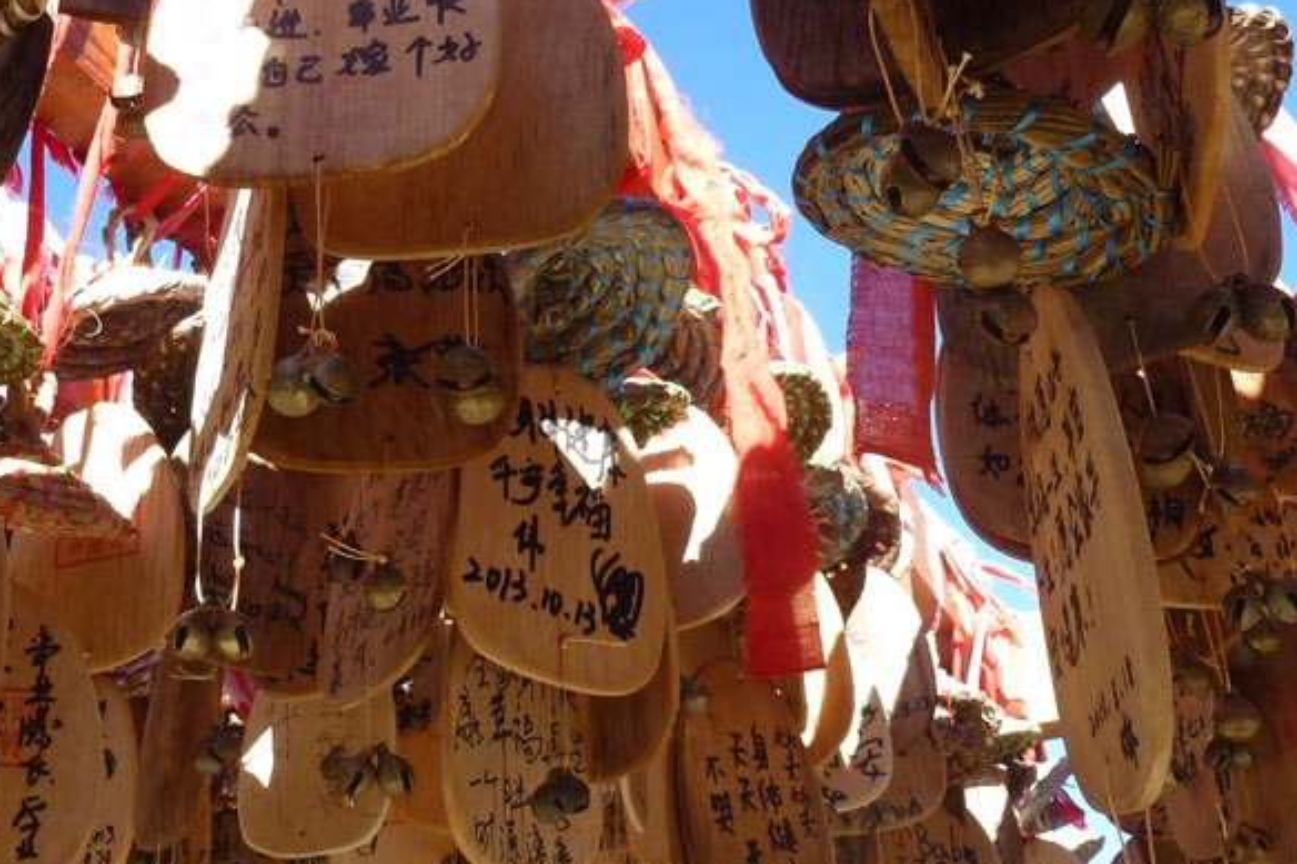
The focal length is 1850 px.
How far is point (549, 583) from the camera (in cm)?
58.4
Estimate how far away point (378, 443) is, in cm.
53.8
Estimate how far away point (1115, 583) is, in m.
0.435
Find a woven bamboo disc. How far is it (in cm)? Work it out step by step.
Pixel: (1002, 185)
Edges: (793, 181), (1171, 198)
Span in pixels = sqrt((1171 - 793)^2 + (198 - 181)^2) = 378 px
Actual span: about 9.3 cm
Distance = focal length * actual span / span in pixels = 1850 * 9.3 / 378 = 45.5 cm
